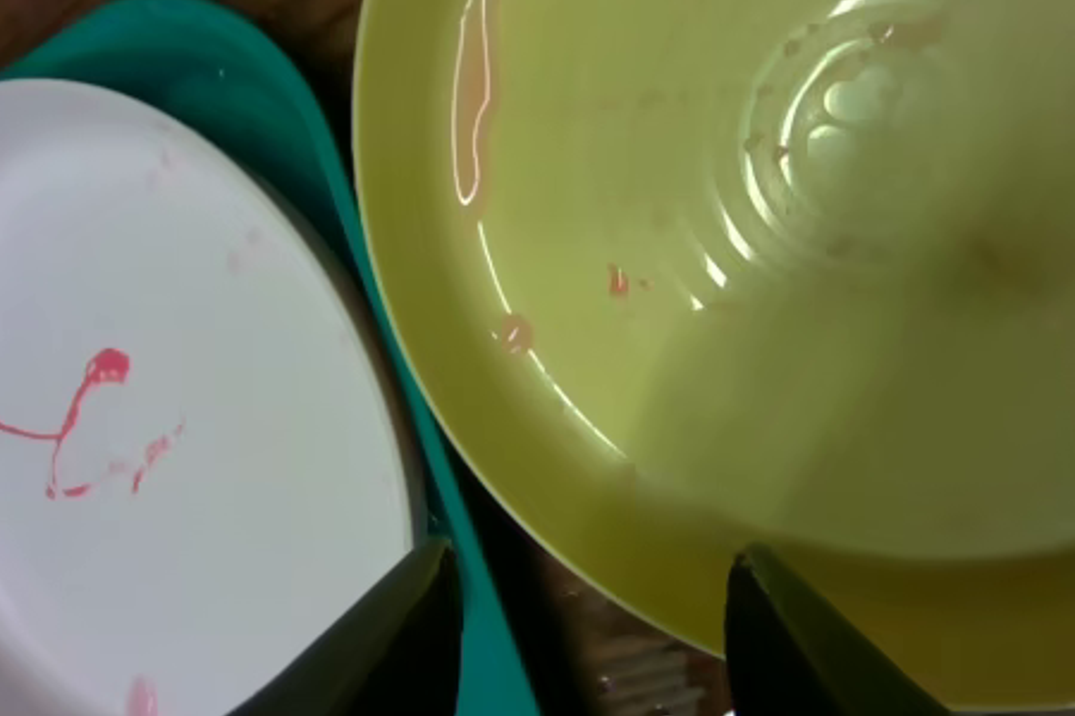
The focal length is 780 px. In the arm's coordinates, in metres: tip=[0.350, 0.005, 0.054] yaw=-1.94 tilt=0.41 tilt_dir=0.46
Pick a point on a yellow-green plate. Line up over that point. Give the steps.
Yellow-green plate: at (911, 230)
Where the gripper would land: (686, 429)
Error right in the picture ≈ 0.038 m
Error up in the picture ≈ 0.039 m
Picture right, in the arm's axes = (cos(yaw), sin(yaw)) = (cos(-1.94), sin(-1.94)) = (-0.361, -0.933)
Picture up, in the arm's axes = (-sin(yaw), cos(yaw)) = (0.933, -0.361)
Move = error right × picture right + error up × picture up = 0.038 × (-0.361, -0.933) + 0.039 × (0.933, -0.361) = (0.023, -0.050) m
New position = tip + move = (0.350, 0.005) + (0.023, -0.050) = (0.373, -0.045) m
Length of the move = √(0.023² + (-0.050)²) = 0.055 m
Lined up before moving (within 0.02 m)? 0.055 ≥ 0.02, so no
